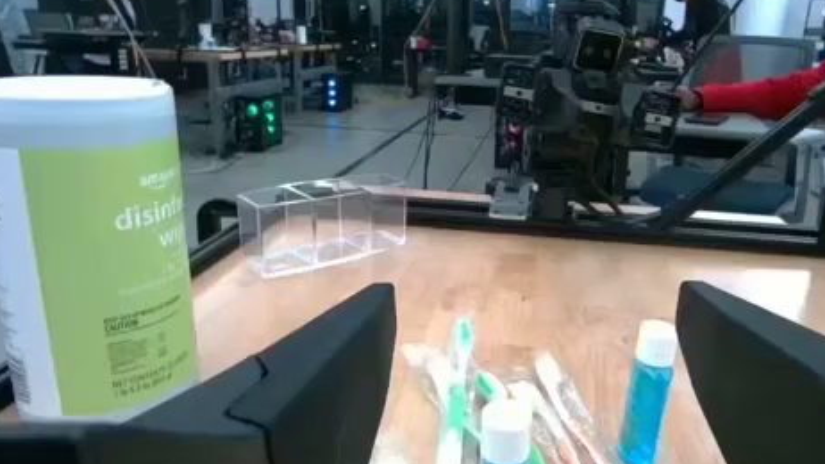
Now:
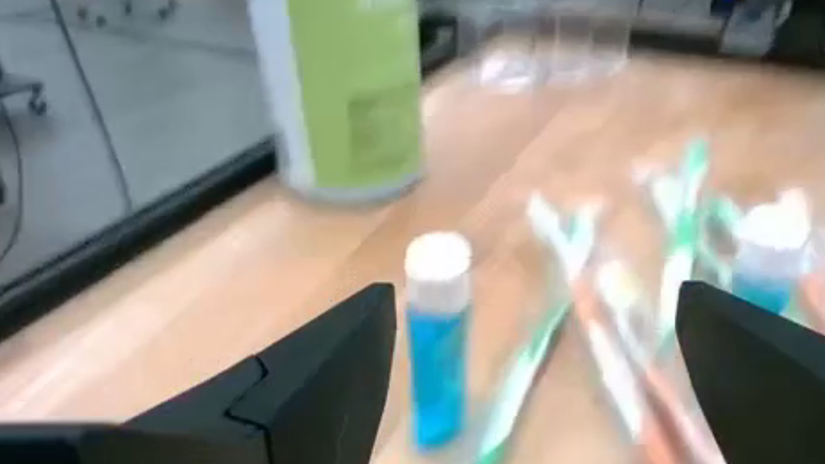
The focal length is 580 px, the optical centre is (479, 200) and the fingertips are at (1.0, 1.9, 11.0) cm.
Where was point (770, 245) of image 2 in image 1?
[508, 429]
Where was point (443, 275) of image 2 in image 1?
out of view
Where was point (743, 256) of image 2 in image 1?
[486, 444]
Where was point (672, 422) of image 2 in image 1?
out of view
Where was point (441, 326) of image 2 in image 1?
out of view
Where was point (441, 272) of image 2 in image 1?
out of view
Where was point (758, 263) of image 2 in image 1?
[495, 450]
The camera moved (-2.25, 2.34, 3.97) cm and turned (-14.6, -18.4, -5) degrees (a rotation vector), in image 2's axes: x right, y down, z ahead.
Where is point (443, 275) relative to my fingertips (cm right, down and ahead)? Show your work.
In image 1: out of view, so can't triangulate
Estimated depth ≈ 19.6 cm
Right of the camera = (x − centre x) × depth ÷ focal length = (443 − 479) × 19.6 ÷ 580 = -1.2 cm
Down from the camera = (y − centre y) × depth ÷ focal length = (275 − 200) × 19.6 ÷ 580 = 2.5 cm
From the fingertips = (right, down, depth) − fingertips = (-1.2, 2.5, 19.6) − (1.0, 1.9, 11.0) = (-2.2, 0.6, 8.6) cm
Between the fingers? no
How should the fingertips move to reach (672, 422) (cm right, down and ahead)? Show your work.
In image 1: out of view, so can't triangulate
Estimated depth ≈ 24.5 cm
Right of the camera = (x − centre x) × depth ÷ focal length = (672 − 479) × 24.5 ÷ 580 = 8.2 cm
Down from the camera = (y − centre y) × depth ÷ focal length = (422 − 200) × 24.5 ÷ 580 = 9.4 cm
From the fingertips = (right, down, depth) − fingertips = (8.2, 9.4, 24.5) − (1.0, 1.9, 11.0) = (7.2, 7.5, 13.5) cm
Between the fingers? no
